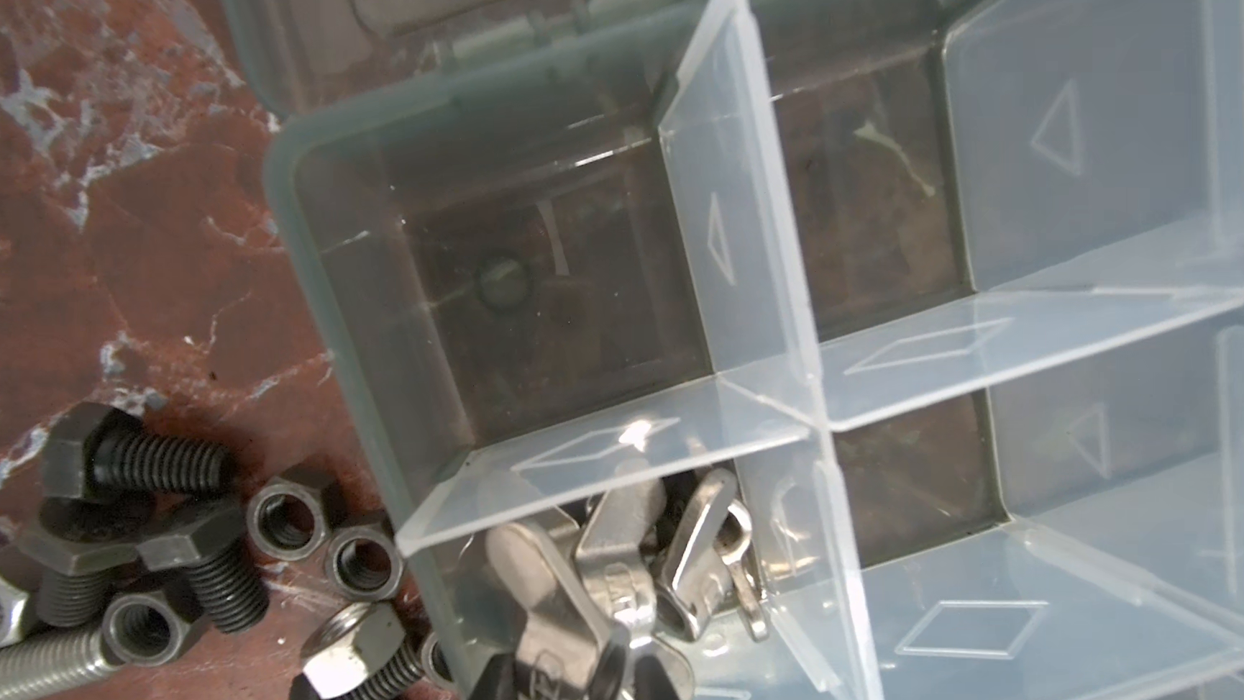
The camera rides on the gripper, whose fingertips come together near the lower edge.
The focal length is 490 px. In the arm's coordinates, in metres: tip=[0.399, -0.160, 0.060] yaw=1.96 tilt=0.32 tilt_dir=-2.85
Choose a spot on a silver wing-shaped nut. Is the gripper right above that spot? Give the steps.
Silver wing-shaped nut: at (561, 615)
Where the gripper would land: (579, 689)
Gap right in the image ≈ -0.003 m
Gap up in the image ≈ 0.010 m
Image right, in the arm's axes = (cos(yaw), sin(yaw)) = (cos(1.96), sin(1.96)) = (-0.379, 0.925)
Image up, in the arm's axes = (-sin(yaw), cos(yaw)) = (-0.925, -0.379)
Move = gap right × image right + gap up × image up = -0.003 × (-0.379, 0.925) + 0.010 × (-0.925, -0.379) = (-0.008, -0.007) m
New position = tip + move = (0.399, -0.160) + (-0.008, -0.007) = (0.391, -0.167) m
Distance to move = √((-0.008)² + (-0.007)²) = 0.011 m
Lined up (within 0.02 m)? 0.011 < 0.02, so yes
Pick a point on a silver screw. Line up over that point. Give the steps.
Silver screw: at (8, 678)
Where the gripper would land: (579, 689)
Gap right in the image ≈ -0.149 m
Gap up in the image ≈ -0.019 m (measured parallel to the ground, though from here the point appears above the landing spot)
Image right, in the arm's axes = (cos(yaw), sin(yaw)) = (cos(1.96), sin(1.96)) = (-0.379, 0.925)
Image up, in the arm's axes = (-sin(yaw), cos(yaw)) = (-0.925, -0.379)
Move = gap right × image right + gap up × image up = -0.149 × (-0.379, 0.925) + (-0.019) × (-0.925, -0.379) = (0.074, -0.131) m
New position = tip + move = (0.399, -0.160) + (0.074, -0.131) = (0.473, -0.291) m
Distance to move = √(0.074² + (-0.131)²) = 0.150 m
Lined up to begin with (within 0.02 m)? 0.150 ≥ 0.02, so no
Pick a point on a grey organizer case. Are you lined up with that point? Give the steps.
Grey organizer case: at (313, 226)
Where the gripper would land: (579, 689)
Gap right in the image ≈ -0.045 m
Gap up in the image ≈ 0.081 m
Image right, in the arm's axes = (cos(yaw), sin(yaw)) = (cos(1.96), sin(1.96)) = (-0.379, 0.925)
Image up, in the arm's axes = (-sin(yaw), cos(yaw)) = (-0.925, -0.379)
Move = gap right × image right + gap up × image up = -0.045 × (-0.379, 0.925) + 0.081 × (-0.925, -0.379) = (-0.058, -0.072) m
New position = tip + move = (0.399, -0.160) + (-0.058, -0.072) = (0.341, -0.232) m
Distance to move = √((-0.058)² + (-0.072)²) = 0.092 m
Lined up (within 0.02 m)? 0.092 ≥ 0.02, so no
